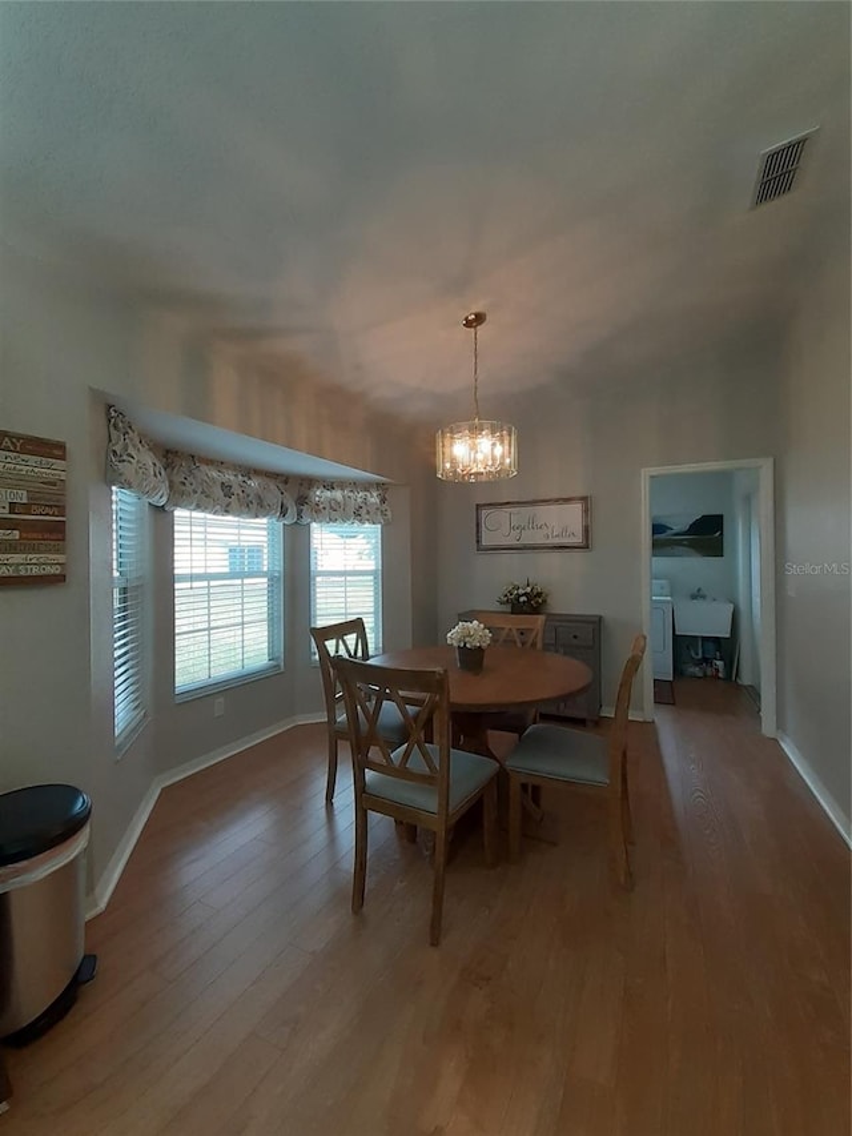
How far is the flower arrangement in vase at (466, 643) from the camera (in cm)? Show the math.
Opposite edges: (471, 619), (471, 673)
Real size ~ 26.7 cm
Apparent size = 673 - 619 = 54 px
Focal length ~ 470 px
Distance from the camera = focal length * real size / apparent size = 470 * 26.7 / 54 = 232.4 cm
